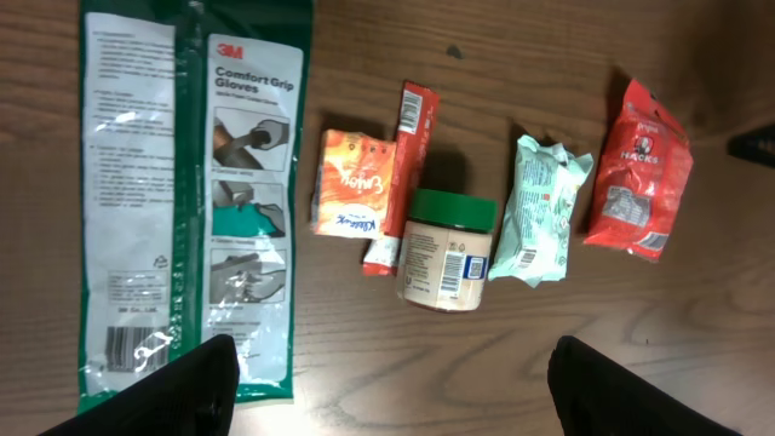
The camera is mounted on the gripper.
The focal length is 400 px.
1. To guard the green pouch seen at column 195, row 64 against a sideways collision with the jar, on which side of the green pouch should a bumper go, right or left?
right
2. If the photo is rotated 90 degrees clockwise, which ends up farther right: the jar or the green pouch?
the green pouch
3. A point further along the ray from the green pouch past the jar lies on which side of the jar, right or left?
right
